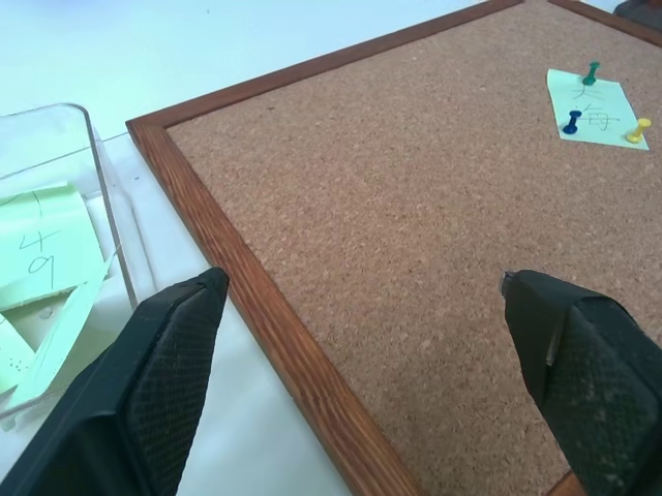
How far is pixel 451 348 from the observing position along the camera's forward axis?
0.164 metres

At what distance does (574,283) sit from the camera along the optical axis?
183 mm

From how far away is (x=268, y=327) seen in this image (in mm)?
169

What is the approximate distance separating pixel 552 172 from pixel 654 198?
0.052 metres

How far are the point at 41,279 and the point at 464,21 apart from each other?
1.188ft

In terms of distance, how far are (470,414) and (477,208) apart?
0.107 meters

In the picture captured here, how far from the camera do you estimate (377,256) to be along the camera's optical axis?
19.3 cm

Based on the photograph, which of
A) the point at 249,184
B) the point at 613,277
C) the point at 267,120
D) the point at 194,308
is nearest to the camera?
the point at 194,308

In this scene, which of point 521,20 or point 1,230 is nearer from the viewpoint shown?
point 1,230

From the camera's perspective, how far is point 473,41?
32.4 cm

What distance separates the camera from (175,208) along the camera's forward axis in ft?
0.705

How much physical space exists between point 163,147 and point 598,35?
13.80 inches

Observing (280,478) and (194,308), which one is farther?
(280,478)

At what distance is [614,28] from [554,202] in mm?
235

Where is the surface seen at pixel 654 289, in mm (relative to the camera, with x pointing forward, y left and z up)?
(180, -145, -18)

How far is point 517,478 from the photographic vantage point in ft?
0.441

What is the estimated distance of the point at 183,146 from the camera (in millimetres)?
246

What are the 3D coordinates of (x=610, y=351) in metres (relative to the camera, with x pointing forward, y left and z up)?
(0.063, -0.044, -0.016)

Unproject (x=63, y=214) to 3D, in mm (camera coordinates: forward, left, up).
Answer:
(207, 137, 18)

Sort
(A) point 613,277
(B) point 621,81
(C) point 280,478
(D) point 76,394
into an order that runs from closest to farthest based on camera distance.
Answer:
(D) point 76,394, (C) point 280,478, (A) point 613,277, (B) point 621,81

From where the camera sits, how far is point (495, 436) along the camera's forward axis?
5.62 inches

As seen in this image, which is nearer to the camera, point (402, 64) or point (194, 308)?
point (194, 308)

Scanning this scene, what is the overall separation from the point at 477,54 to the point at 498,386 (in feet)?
0.862
